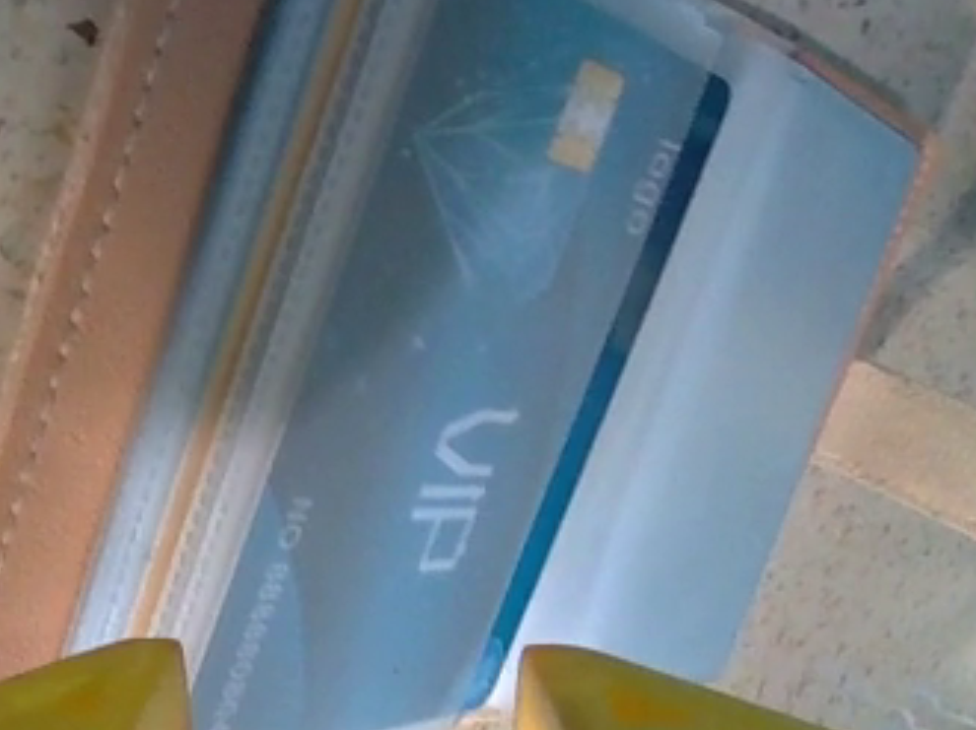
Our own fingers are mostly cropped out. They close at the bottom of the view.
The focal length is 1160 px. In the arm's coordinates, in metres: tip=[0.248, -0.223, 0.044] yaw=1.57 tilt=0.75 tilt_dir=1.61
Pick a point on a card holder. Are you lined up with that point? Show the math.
Card holder: at (113, 196)
Where the gripper would land if lowered straight down: (191, 572)
Error right in the picture ≈ -0.001 m
Error up in the picture ≈ 0.037 m
Picture right, in the arm's axes = (cos(yaw), sin(yaw)) = (cos(1.57), sin(1.57)) = (0.001, 1.000)
Picture up, in the arm's axes = (-sin(yaw), cos(yaw)) = (-1.000, 0.001)
Move = error right × picture right + error up × picture up = -0.001 × (0.001, 1.000) + 0.037 × (-1.000, 0.001) = (-0.037, -0.001) m
New position = tip + move = (0.248, -0.223) + (-0.037, -0.001) = (0.211, -0.224) m
Length of the move = √((-0.037)² + (-0.001)²) = 0.037 m
Lined up (within 0.02 m)? 0.037 ≥ 0.02, so no
